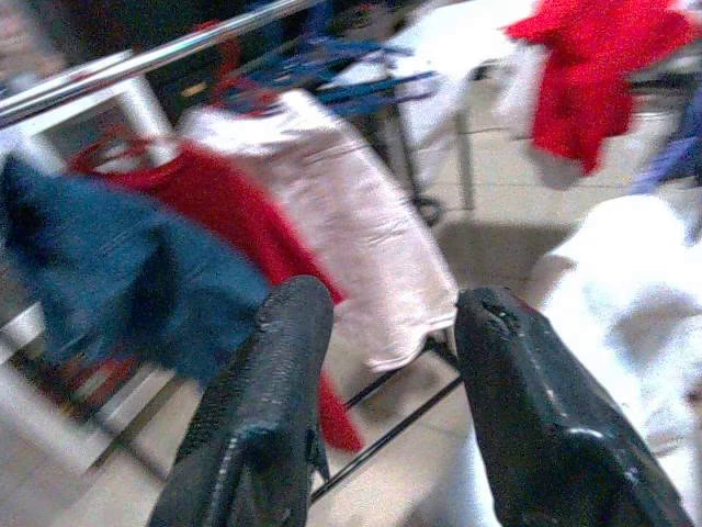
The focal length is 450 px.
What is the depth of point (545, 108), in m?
0.72
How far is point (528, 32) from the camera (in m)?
0.71
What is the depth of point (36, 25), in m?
1.02
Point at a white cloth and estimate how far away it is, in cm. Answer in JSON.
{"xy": [325, 176], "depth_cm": 64.3}
